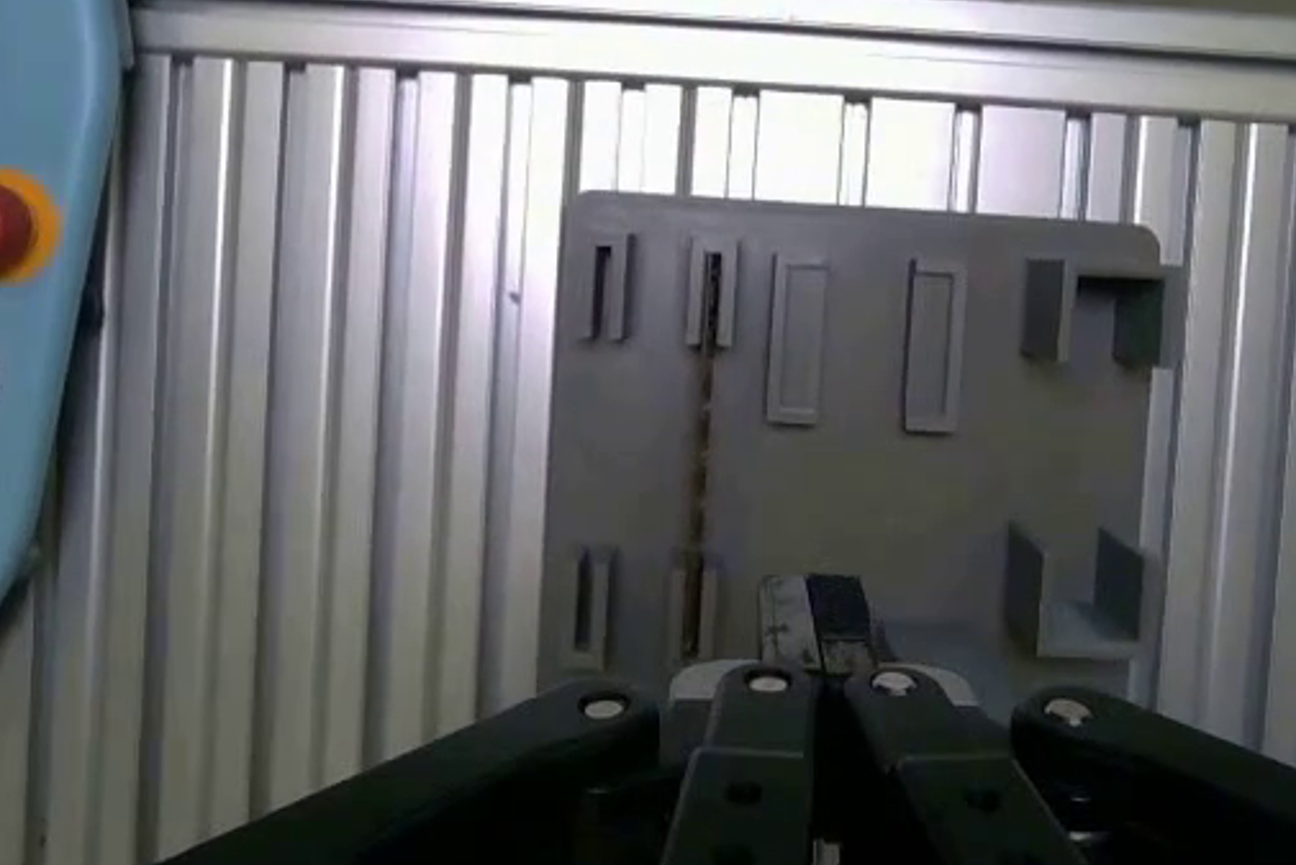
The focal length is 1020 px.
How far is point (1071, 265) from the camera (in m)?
0.32
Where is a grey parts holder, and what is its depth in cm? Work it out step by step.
Pixel: (930, 378)
Edge pixels: (552, 435), (1144, 469)
Size in pixels = sqrt((1144 - 552)**2 + (469 - 435)**2) = 593 px
True size ~ 20.7 cm
Depth = focal length * true size / size in pixels = 1020 * 20.7 / 593 = 35.6 cm
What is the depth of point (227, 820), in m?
0.35
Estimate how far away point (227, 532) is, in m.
0.36
